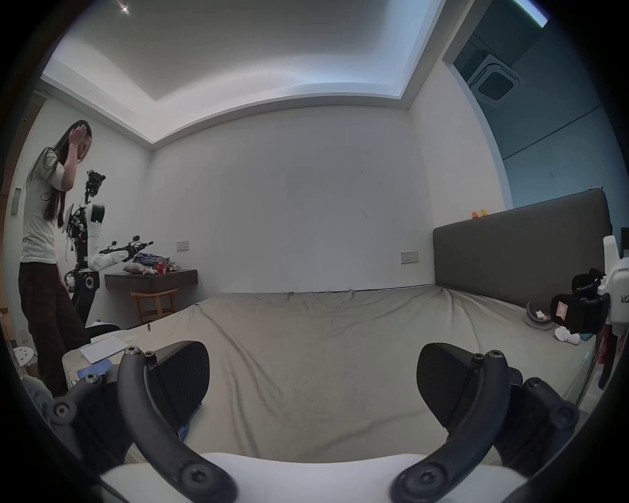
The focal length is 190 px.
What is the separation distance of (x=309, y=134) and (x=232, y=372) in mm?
1876

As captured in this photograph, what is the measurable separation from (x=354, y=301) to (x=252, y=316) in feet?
2.132

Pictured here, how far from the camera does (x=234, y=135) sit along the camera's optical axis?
5.302 ft

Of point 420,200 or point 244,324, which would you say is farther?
point 420,200

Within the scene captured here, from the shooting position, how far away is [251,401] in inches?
12.96

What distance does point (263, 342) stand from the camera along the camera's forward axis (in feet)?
2.165

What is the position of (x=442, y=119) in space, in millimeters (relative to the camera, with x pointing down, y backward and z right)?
(-1083, -1028, 1037)

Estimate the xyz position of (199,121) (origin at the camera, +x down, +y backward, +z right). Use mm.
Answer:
(-1484, -1500, -1305)

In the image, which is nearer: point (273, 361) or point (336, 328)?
point (273, 361)

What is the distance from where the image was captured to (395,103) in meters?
1.448

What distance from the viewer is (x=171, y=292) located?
1201 millimetres

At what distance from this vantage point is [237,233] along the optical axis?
1.592 m

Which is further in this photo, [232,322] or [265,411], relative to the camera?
[232,322]

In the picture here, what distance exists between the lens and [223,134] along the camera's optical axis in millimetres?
1624

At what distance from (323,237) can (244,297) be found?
0.816 m

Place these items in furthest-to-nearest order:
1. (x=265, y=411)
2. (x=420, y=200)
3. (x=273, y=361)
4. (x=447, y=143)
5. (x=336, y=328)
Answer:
(x=420, y=200) → (x=447, y=143) → (x=336, y=328) → (x=273, y=361) → (x=265, y=411)

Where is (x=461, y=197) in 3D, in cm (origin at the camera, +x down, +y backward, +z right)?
(-40.2, -105.7, 107.6)

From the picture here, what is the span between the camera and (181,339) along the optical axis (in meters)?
0.610

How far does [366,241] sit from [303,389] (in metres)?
1.310

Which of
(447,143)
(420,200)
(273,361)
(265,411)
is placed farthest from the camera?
(420,200)

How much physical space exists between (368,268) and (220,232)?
137.8 centimetres

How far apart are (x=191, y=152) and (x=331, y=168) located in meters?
1.611

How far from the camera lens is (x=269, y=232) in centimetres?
157.8
